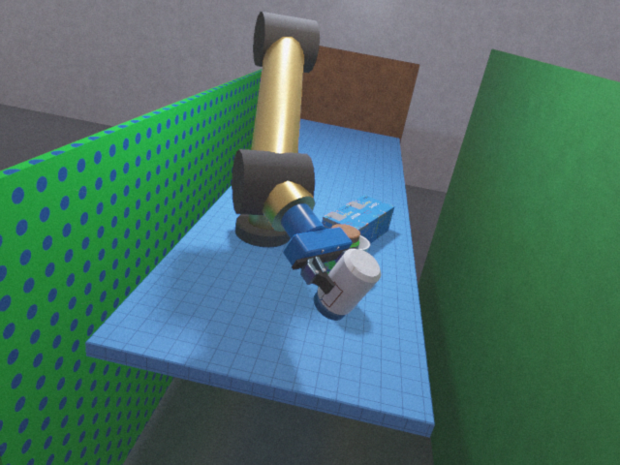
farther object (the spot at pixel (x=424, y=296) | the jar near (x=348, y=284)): the spot at pixel (x=424, y=296)
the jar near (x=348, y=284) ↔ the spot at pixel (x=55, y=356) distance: 2 feet
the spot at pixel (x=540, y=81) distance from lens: 5 feet
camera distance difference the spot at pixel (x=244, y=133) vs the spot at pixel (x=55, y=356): 4 feet
